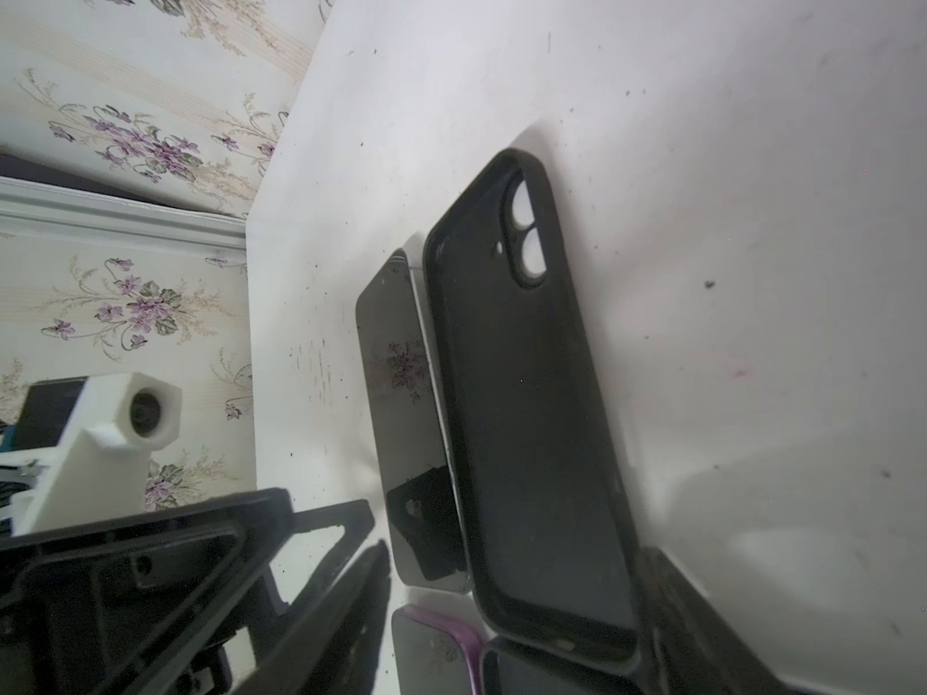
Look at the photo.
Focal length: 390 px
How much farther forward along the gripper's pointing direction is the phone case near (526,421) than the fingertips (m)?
0.048
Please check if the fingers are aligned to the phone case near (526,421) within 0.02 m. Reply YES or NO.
YES
